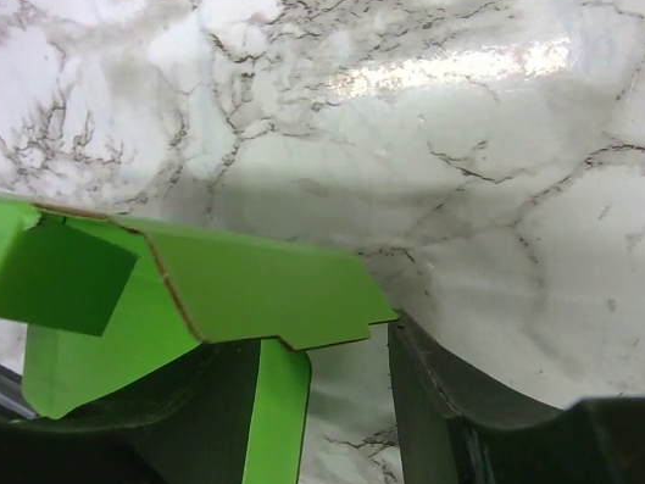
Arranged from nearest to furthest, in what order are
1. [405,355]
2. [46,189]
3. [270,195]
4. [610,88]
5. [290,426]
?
[405,355] < [610,88] < [290,426] < [270,195] < [46,189]

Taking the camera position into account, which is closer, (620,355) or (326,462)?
(620,355)

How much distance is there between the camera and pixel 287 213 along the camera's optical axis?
0.686ft

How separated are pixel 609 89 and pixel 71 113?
0.276 meters

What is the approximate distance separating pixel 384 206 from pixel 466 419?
0.398 feet

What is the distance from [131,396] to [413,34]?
138 millimetres

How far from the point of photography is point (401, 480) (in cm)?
20.7

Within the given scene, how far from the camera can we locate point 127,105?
0.833ft

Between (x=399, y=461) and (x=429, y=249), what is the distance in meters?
0.099

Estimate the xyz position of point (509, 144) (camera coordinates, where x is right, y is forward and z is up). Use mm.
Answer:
(59, 150, 31)

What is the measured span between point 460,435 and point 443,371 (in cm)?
3.4

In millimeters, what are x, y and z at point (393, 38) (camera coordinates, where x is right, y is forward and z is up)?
(24, 164, 69)

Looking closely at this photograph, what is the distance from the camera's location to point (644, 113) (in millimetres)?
128

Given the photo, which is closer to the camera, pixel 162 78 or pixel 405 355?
pixel 405 355

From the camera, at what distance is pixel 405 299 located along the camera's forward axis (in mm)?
185

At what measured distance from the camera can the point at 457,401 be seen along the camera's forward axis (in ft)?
0.254

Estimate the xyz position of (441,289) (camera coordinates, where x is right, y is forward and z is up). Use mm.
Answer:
(44, 175, -18)

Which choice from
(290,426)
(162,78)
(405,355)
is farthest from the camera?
(162,78)

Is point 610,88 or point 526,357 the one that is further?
point 526,357

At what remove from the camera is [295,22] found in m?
0.185

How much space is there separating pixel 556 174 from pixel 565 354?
59mm

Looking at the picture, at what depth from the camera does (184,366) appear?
100 millimetres

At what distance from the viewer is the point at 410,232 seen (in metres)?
0.177
